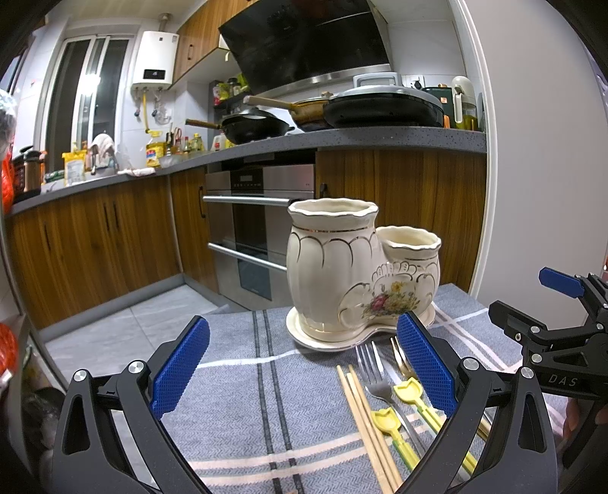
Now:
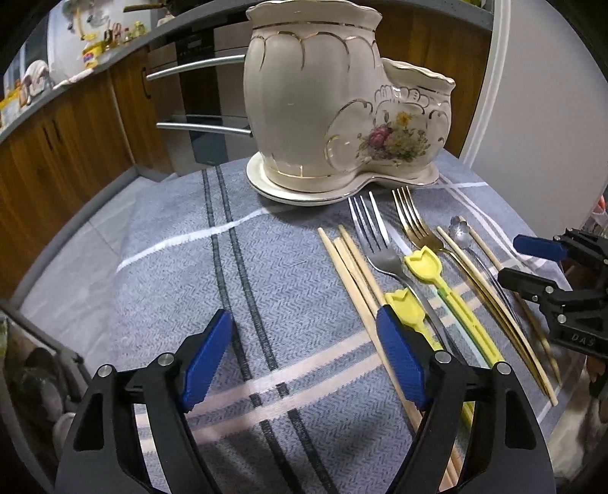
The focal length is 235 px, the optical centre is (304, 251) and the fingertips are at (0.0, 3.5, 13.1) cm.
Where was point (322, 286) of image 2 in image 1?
[330, 404]
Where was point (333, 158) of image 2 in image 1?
[344, 321]
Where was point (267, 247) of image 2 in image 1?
[296, 376]
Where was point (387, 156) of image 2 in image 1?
[387, 313]
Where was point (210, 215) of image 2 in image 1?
[257, 349]
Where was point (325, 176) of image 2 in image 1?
[340, 331]
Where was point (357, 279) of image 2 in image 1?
[357, 400]
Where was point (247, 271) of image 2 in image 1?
[280, 390]
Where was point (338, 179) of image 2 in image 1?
[350, 333]
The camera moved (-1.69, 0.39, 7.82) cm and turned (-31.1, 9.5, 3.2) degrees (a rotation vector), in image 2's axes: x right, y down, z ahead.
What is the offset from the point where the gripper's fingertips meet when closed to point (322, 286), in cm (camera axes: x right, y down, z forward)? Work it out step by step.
In image 1: (330, 404)
Lens distortion: too large to triangulate
Depth by eye ≈ 14.0 cm
Right of the camera = (x − centre x) × depth ÷ focal length = (322 − 304) × 14.0 ÷ 235 = 1.1 cm
Down from the camera = (y − centre y) × depth ÷ focal length = (286 − 251) × 14.0 ÷ 235 = 2.1 cm
Offset = (right, down, depth) − fingertips = (1.1, 2.1, 14.0) − (0.0, 3.5, 13.1) = (1.1, -1.4, 0.9) cm
If I closed now, would that point be between the fingertips? maybe
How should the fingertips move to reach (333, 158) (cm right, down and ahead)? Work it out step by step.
In image 1: (344, 321)
Lens distortion: too large to triangulate
Depth by eye ≈ 14.0 cm
Right of the camera ≈ 1.8 cm
Down from the camera ≈ -5.9 cm
Offset = (right, down, depth) − fingertips = (1.8, -5.9, 14.0) − (0.0, 3.5, 13.1) = (1.8, -9.4, 0.9) cm
If I closed now, would that point be between the fingertips? no
